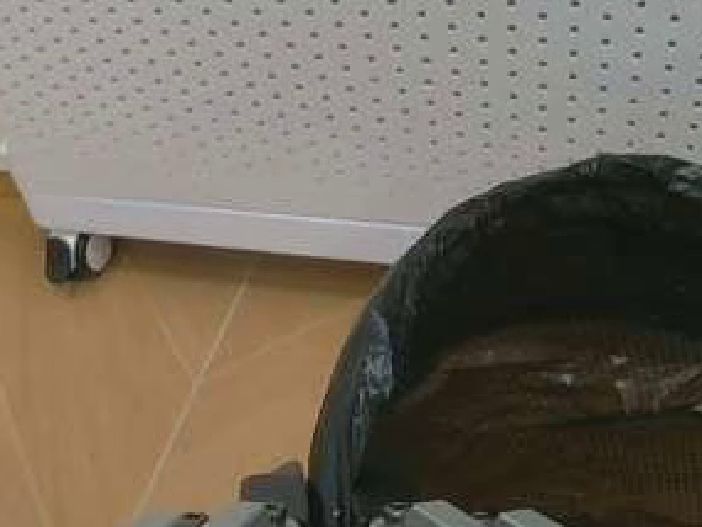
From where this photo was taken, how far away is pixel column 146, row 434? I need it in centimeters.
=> 72.4 centimeters
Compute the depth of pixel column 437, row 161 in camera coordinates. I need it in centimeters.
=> 64.4 centimeters
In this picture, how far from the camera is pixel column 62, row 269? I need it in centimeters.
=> 81.3 centimeters
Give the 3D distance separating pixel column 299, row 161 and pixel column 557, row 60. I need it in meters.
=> 0.196 meters
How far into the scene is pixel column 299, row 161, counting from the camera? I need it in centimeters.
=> 67.7 centimeters
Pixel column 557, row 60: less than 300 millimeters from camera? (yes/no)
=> no
